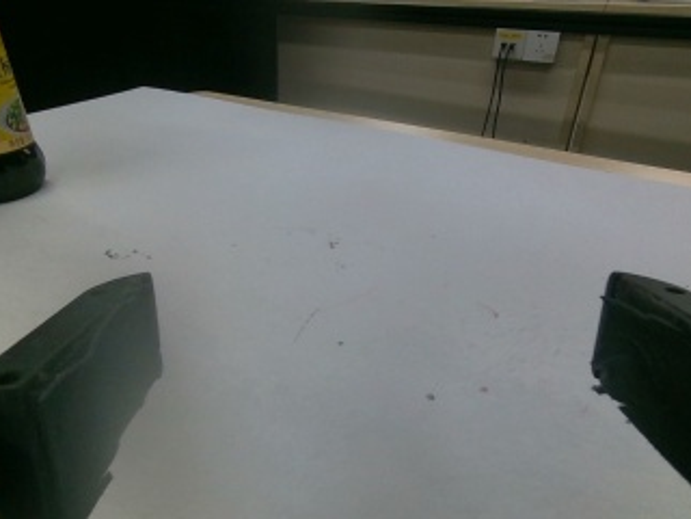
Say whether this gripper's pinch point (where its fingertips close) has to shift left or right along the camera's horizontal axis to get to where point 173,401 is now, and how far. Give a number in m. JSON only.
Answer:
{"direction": "left", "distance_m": 0.072}

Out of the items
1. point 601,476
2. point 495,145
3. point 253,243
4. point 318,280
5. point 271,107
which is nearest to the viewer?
point 601,476

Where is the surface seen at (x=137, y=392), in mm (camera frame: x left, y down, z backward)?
(37, 24, -82)

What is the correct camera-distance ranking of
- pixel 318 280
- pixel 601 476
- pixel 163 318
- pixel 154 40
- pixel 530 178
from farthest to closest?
pixel 154 40 → pixel 530 178 → pixel 318 280 → pixel 163 318 → pixel 601 476

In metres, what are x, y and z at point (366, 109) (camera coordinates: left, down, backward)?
(-0.070, -0.519, -1.623)

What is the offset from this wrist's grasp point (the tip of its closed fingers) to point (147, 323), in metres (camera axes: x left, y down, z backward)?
(0.043, 0.006, 0.025)

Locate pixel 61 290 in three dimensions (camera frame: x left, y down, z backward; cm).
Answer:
(14.8, 1.6, -24.0)

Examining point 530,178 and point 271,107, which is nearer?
point 530,178

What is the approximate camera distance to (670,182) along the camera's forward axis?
0.365 metres

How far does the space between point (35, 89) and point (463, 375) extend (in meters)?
1.206

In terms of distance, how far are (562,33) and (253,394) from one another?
1.408 meters

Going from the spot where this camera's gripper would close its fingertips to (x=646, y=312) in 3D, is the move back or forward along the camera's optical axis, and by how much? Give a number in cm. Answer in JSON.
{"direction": "back", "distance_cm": 3.7}

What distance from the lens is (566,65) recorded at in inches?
51.48

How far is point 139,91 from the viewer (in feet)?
2.073

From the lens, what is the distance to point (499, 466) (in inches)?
6.19

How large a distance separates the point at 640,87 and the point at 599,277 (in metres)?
1.283

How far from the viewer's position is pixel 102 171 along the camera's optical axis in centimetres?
38.4

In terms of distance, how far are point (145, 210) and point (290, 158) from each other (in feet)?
0.442

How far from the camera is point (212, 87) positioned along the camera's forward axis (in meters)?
1.345

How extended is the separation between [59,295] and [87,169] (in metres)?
0.190

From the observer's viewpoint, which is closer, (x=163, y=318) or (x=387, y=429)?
(x=387, y=429)

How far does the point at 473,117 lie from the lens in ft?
4.841

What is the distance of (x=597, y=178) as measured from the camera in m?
0.369

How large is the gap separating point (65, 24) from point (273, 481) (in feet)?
4.003

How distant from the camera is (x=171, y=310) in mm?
227

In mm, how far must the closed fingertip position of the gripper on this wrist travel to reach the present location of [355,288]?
132

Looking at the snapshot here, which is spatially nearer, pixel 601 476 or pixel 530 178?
pixel 601 476
